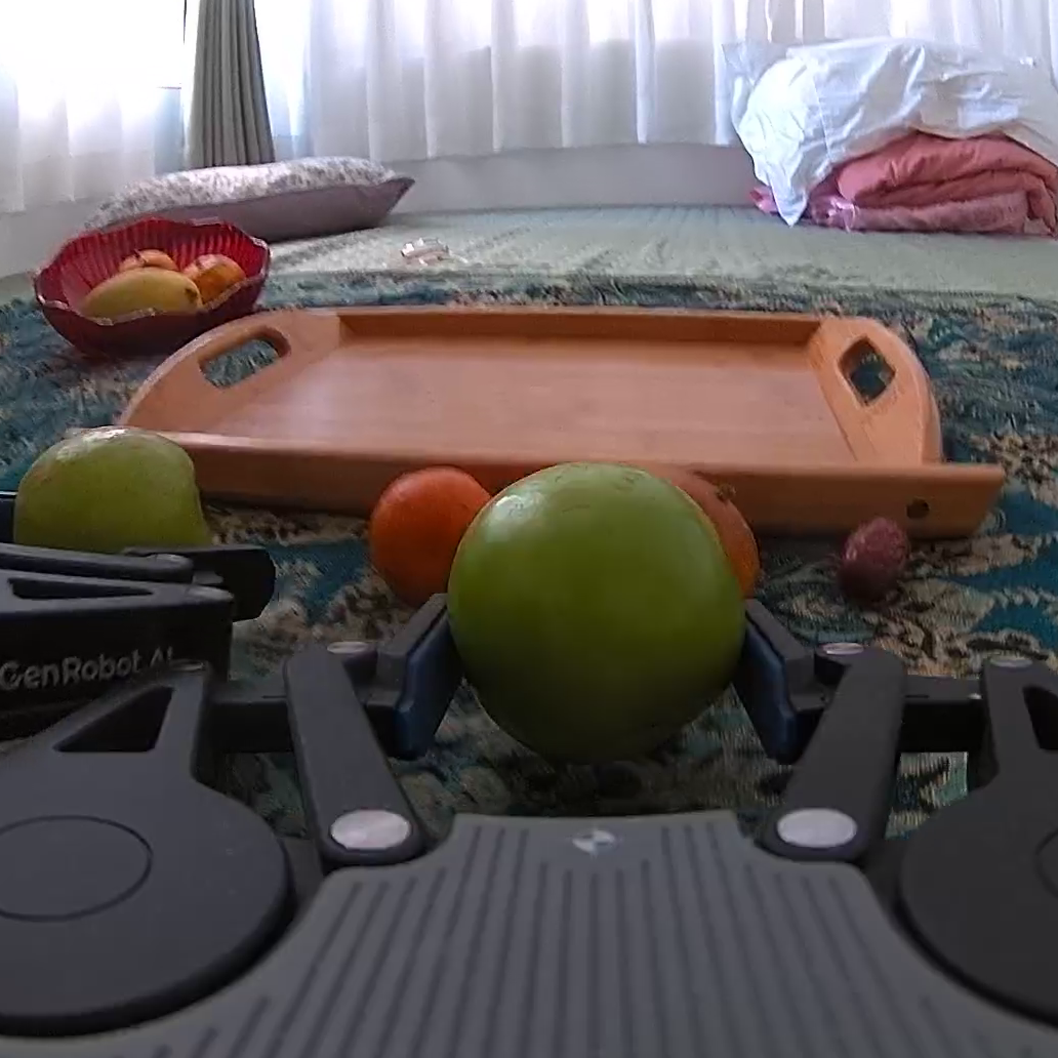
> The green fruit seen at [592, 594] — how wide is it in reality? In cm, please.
Approximately 4.6 cm
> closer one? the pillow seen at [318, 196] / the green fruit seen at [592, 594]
The green fruit
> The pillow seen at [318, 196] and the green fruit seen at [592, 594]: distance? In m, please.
Approximately 1.466 m
